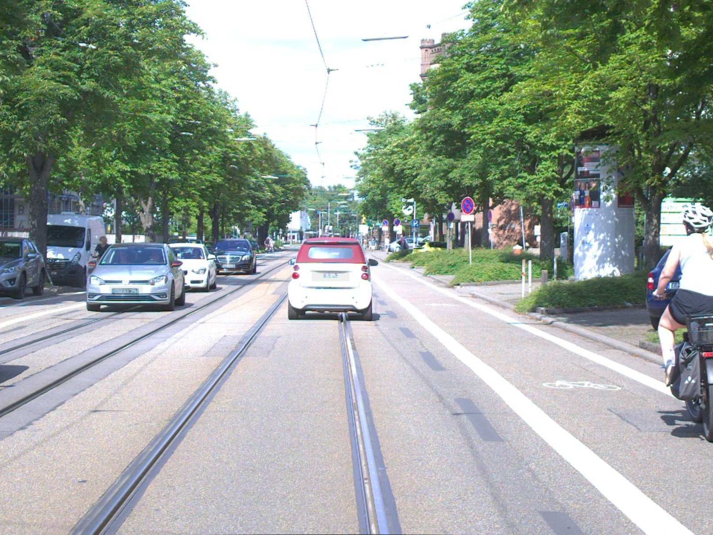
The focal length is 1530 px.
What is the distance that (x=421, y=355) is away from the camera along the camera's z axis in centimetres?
1989

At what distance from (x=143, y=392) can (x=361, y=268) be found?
13.1 meters

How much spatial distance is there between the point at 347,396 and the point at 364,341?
8282 mm

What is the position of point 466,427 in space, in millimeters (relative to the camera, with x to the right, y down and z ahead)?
(906, 1311, 12632)

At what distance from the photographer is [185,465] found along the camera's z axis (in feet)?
33.4

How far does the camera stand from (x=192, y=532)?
7.93m

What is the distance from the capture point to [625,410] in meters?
14.1

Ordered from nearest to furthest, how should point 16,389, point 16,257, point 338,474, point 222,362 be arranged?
point 338,474, point 16,389, point 222,362, point 16,257

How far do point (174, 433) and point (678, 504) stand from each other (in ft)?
14.1

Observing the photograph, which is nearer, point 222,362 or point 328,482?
point 328,482

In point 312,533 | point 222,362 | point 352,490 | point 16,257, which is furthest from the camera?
point 16,257

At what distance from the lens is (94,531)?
26.1 feet

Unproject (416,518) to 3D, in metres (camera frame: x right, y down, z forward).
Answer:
(0.33, 1.36, 8.34)

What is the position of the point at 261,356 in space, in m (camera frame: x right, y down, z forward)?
(-1.21, 1.12, 19.35)

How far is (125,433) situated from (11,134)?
105 feet

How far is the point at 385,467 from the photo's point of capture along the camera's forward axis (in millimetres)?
10020

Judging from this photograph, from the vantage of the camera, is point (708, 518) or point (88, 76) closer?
point (708, 518)

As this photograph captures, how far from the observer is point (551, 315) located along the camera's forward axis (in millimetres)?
31188

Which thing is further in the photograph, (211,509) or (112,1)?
(112,1)

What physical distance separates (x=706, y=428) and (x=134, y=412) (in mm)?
4831

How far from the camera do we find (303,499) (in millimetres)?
8924

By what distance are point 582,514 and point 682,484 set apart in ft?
4.81

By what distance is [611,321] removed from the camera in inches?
1152
